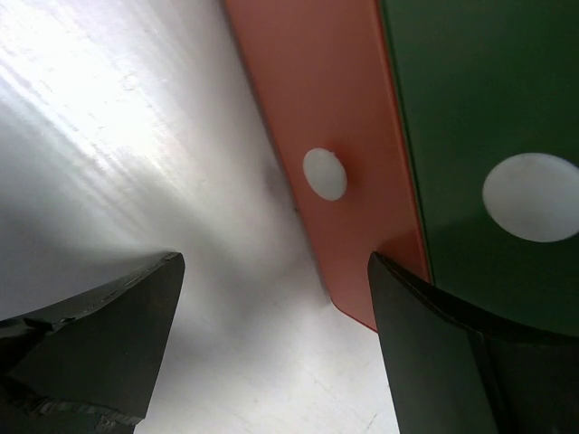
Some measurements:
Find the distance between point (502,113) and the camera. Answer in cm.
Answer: 7.2 cm
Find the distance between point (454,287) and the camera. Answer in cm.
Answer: 11.0 cm
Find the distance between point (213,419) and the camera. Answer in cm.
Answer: 17.5 cm
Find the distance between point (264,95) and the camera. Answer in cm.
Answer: 14.7 cm
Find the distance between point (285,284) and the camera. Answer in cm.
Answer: 18.6 cm
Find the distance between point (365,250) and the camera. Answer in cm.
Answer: 14.4 cm
